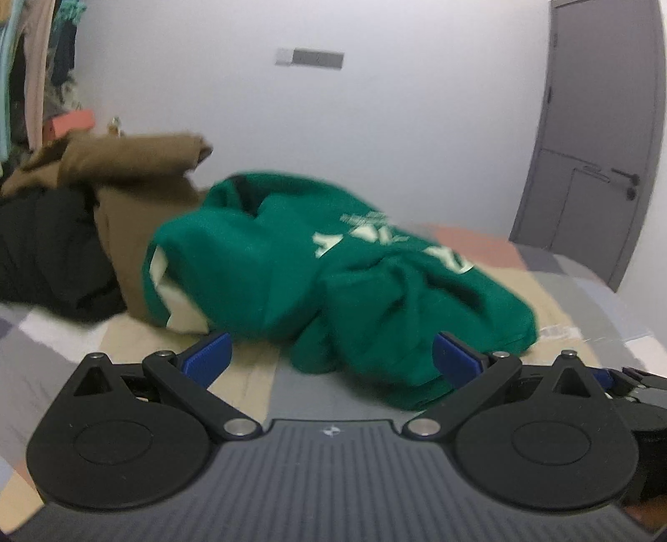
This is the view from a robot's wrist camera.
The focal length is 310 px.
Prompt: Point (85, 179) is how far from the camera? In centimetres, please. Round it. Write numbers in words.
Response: Thirty-nine centimetres

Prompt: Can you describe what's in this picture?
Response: A robot gripper with black jaws and blue pads faces a bed or similar surface with a checked cover, where crumpled green, brown and black clothes or fabrics lie in front of a white wall and a grey door.

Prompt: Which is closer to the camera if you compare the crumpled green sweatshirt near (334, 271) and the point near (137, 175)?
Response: The crumpled green sweatshirt

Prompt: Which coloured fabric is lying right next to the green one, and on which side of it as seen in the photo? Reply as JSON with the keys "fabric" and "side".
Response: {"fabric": "brown", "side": "left"}

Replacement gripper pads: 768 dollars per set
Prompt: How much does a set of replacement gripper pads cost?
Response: 768 dollars

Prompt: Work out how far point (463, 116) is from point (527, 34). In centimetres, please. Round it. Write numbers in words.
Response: Seventy-eight centimetres

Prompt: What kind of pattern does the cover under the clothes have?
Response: Large multicoloured checks

